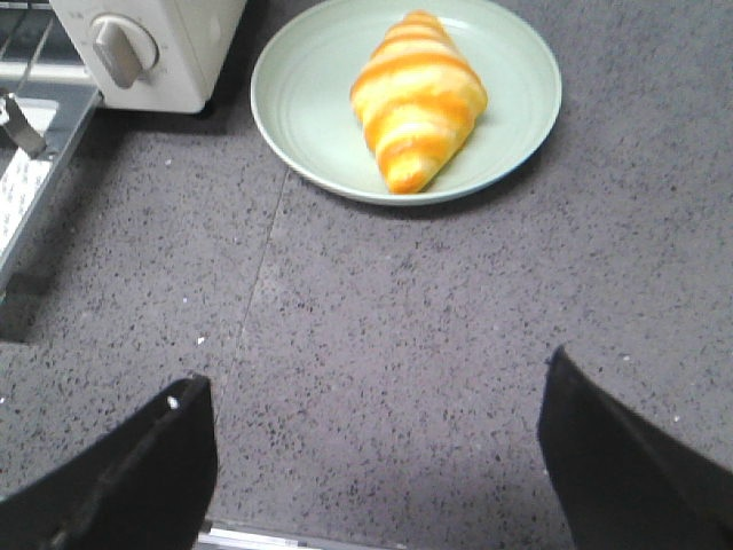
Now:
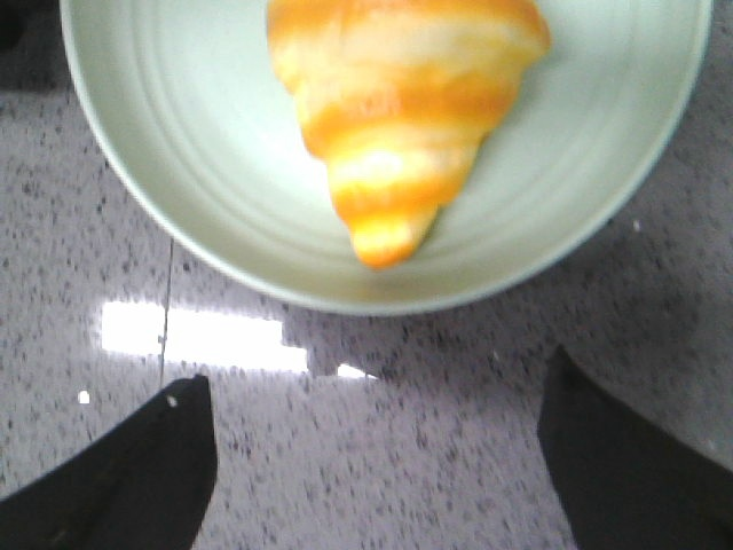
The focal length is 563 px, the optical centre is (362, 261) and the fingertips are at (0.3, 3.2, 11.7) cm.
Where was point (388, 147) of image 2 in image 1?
[410, 121]
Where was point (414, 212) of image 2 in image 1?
[422, 154]
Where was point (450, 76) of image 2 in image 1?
[441, 90]
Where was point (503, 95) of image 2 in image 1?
[466, 112]
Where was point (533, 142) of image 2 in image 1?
[484, 157]
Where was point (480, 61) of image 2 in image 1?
[455, 87]
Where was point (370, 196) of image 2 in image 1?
[401, 145]
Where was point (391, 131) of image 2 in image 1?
[412, 114]
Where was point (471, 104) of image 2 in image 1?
[451, 108]
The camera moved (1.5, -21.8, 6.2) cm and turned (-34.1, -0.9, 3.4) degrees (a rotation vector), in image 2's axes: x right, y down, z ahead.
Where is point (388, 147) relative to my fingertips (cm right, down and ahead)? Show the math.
In image 1: (410, 121)
Lens distortion: small
Corrected for the turn = (410, 121) rotated by (34.1, 0.9, -3.4) degrees = (418, -371)
Parallax in y = -371 − 147 = -518 px
Pixels from centre = -371 − 261 = -632 px
Depth = (focal length × move down − pixels from centre × move ahead) / parallax = (563 × (-21.8) − (-632) × 6.2) / (-518) = (-12273.4 − (-3918.4)) / (-518) = -8355 / (-518) = 16.1 cm
Right of the camera = (x − centre x) × depth / focal length = (388 − 362) × 16.1 / 563 = 0.7 cm
Down from the camera = (y − centre y) × depth / focal length = (147 − 261) × 16.1 / 563 = -3.3 cm
From the fingertips = (right, down, depth) − fingertips = (0.7, -3.3, 16.1) − (0.3, 3.2, 11.7) = (0.4, -6.5, 4.4) cm
If I closed now, would that point be between the fingertips? no
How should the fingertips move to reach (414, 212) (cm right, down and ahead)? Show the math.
In image 1: (422, 154)
Lens distortion: small
Corrected for the turn = (422, 154) rotated by (34.1, 0.9, -3.4) degrees = (435, -306)
Parallax in y = -306 − 212 = -518 px
Pixels from centre = -306 − 261 = -567 px
Depth = (focal length × move down − pixels from centre × move ahead) / parallax = (563 × (-21.8) − (-567) × 6.2) / (-518) = (-12273.4 − (-3515.4)) / (-518) = -8758 / (-518) = 16.9 cm
Right of the camera = (x − centre x) × depth / focal length = (414 − 362) × 16.9 / 563 = 1.6 cm
Down from the camera = (y − centre y) × depth / focal length = (212 − 261) × 16.9 / 563 = -1.5 cm
From the fingertips = (right, down, depth) − fingertips = (1.6, -1.5, 16.9) − (0.3, 3.2, 11.7) = (1.3, -4.7, 5.2) cm
If I closed now, would that point be between the fingertips? no
